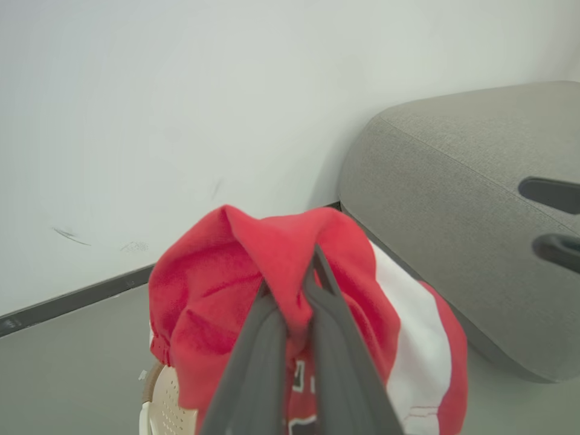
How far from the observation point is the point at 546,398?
0.509 metres

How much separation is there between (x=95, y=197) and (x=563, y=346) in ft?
2.339

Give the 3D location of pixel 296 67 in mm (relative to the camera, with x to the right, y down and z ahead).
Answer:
(11, -254, 499)

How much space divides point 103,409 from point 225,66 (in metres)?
0.557

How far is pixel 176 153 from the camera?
1.625ft

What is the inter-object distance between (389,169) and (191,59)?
377 mm

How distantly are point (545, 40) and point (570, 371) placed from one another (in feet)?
3.149

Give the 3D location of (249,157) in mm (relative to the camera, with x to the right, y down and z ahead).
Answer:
(-78, -115, 573)

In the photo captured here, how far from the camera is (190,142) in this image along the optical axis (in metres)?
0.494

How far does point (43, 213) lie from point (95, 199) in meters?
0.071

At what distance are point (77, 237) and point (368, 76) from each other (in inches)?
23.83

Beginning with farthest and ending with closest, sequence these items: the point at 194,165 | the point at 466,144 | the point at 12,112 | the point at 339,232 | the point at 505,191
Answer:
the point at 194,165 > the point at 466,144 > the point at 505,191 > the point at 12,112 > the point at 339,232

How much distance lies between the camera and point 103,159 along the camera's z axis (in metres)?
0.441

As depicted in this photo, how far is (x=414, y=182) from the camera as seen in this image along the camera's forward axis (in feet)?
1.678

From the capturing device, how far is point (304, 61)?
0.497 m

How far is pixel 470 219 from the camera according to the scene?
1.451ft

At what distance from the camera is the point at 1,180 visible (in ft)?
1.282

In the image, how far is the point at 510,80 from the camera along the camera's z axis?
87.0 cm

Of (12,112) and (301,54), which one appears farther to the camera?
(301,54)

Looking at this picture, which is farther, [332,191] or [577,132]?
[332,191]

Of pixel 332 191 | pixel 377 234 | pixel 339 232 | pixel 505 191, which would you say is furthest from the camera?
pixel 332 191

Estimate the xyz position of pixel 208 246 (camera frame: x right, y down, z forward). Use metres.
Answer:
(-0.031, 0.011, 0.113)

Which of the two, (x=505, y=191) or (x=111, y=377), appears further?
(x=111, y=377)
